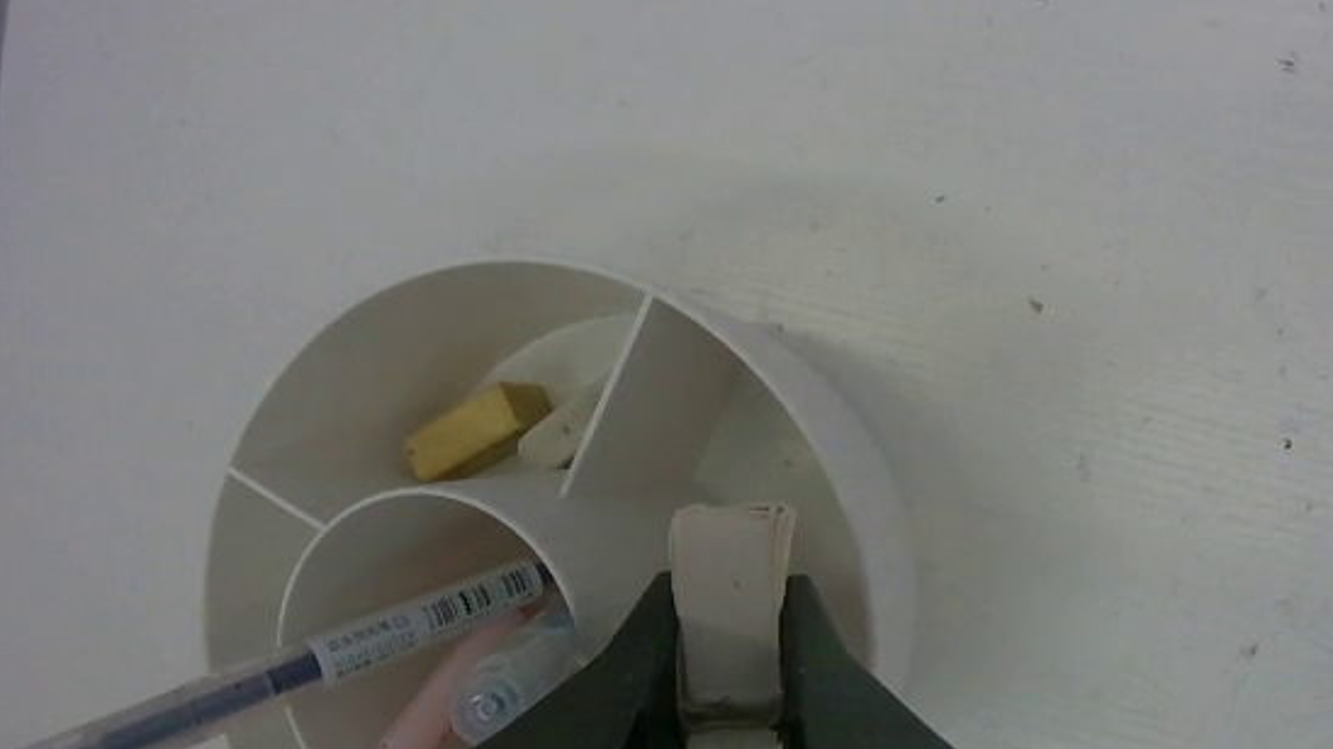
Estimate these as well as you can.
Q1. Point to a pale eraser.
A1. column 730, row 555

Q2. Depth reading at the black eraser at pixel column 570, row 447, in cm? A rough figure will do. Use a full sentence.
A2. I can't spot any black eraser.

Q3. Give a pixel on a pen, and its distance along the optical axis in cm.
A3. column 285, row 679, 16 centimeters

